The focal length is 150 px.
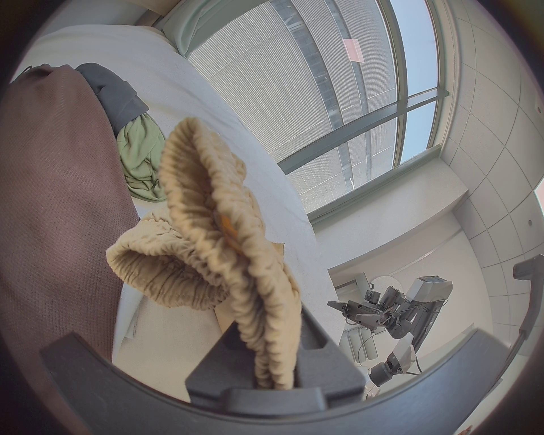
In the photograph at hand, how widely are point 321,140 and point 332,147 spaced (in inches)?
5.73

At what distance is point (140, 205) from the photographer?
0.504ft

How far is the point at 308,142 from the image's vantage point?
1400 mm

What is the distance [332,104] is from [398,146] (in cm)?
135.6

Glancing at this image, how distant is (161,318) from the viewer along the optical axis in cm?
11.9

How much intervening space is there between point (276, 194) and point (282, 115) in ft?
2.719

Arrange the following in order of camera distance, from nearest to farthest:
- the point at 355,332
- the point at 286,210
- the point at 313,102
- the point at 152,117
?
the point at 152,117 < the point at 286,210 < the point at 313,102 < the point at 355,332

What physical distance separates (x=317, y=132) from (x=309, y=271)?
132.7 cm

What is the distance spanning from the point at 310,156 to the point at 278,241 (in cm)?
120.5

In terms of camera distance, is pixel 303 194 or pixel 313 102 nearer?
pixel 313 102

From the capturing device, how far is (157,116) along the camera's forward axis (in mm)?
216

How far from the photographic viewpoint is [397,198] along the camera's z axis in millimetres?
1717

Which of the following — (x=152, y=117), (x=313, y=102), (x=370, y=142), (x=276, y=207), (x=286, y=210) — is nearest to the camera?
(x=152, y=117)

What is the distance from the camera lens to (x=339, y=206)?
2.008 m

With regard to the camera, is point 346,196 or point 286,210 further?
point 346,196

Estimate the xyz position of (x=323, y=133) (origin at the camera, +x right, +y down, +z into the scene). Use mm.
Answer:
(535, -873, 1339)

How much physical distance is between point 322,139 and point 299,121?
0.329m

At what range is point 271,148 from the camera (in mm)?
1377

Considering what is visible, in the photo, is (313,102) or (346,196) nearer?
(313,102)

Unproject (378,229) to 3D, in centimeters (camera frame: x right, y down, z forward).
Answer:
(149.6, 16.3, 177.0)

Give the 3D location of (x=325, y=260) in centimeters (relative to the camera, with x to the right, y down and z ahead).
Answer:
(77.6, 62.6, 201.3)

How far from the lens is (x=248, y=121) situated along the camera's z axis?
1.076 m

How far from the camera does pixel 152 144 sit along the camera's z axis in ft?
0.526
